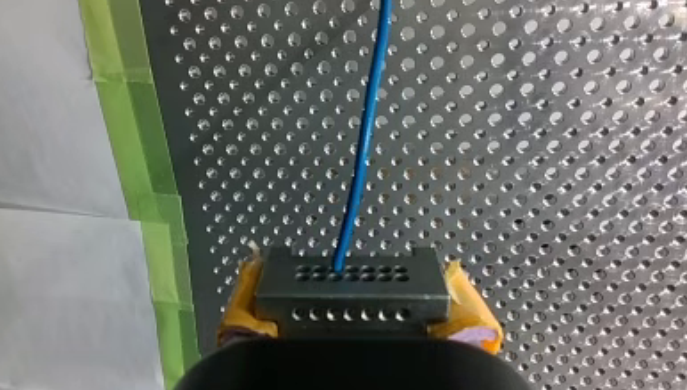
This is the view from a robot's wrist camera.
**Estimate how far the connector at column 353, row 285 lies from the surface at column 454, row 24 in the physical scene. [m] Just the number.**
0.28

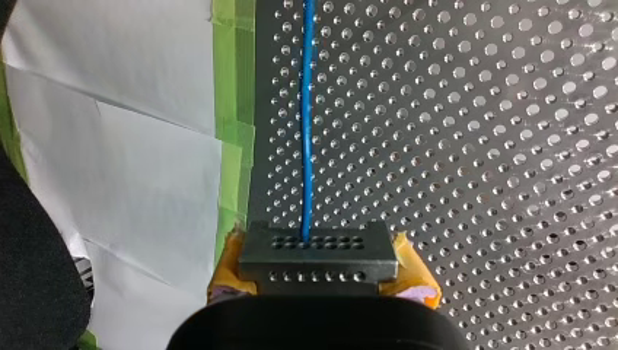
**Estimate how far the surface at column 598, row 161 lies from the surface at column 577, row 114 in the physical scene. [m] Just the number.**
0.04

